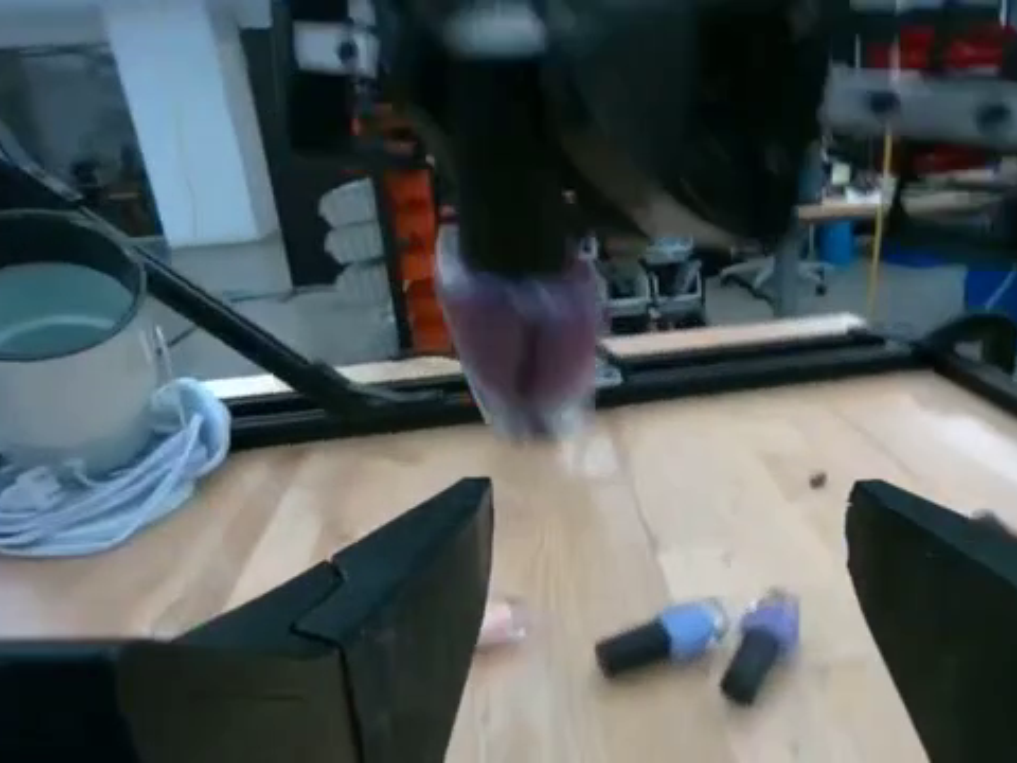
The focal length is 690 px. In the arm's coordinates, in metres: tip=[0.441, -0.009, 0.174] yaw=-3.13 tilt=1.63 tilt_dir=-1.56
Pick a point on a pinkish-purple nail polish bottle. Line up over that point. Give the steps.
Pinkish-purple nail polish bottle: at (522, 338)
Going straight down, the gripper lands at: (665, 501)
Error right in the image ≈ -0.020 m
Error up in the image ≈ -0.001 m
Image right, in the arm's axes = (cos(yaw), sin(yaw)) = (cos(-3.13), sin(-3.13)) = (-1.000, -0.012)
Image up, in the arm's axes = (-sin(yaw), cos(yaw)) = (0.012, -1.000)
Move = error right * image right + error up * image up = -0.020 * (-1.000, -0.012) + (-0.001) * (0.012, -1.000) = (0.020, 0.001) m
New position = tip + move = (0.441, -0.009) + (0.020, 0.001) = (0.461, -0.008) m
Length of the move = sqrt(0.020^2 + 0.001^2) = 0.02002 m
Lined up before moving (within 0.02 m)? 0.02002 >= 0.02, so no
